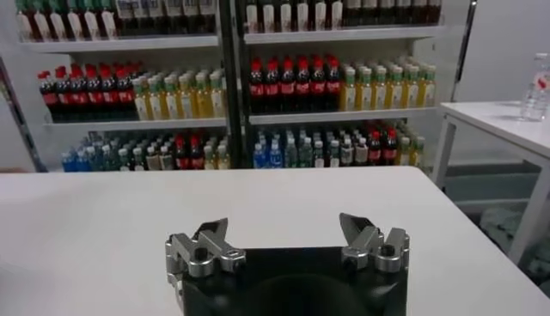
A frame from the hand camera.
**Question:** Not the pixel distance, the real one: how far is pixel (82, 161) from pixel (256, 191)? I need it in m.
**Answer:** 1.27 m

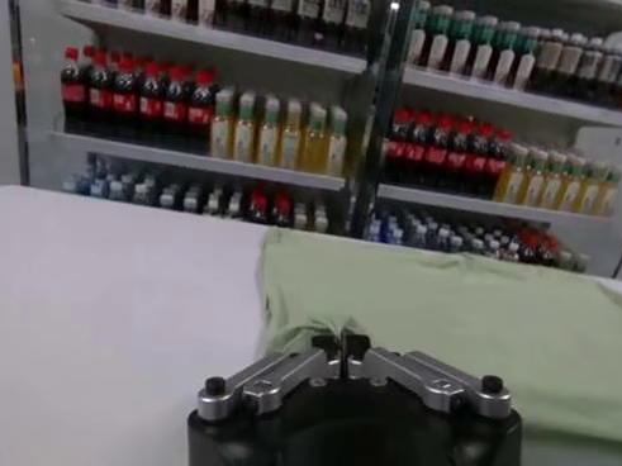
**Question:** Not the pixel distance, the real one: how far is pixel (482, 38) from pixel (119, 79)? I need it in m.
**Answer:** 1.11 m

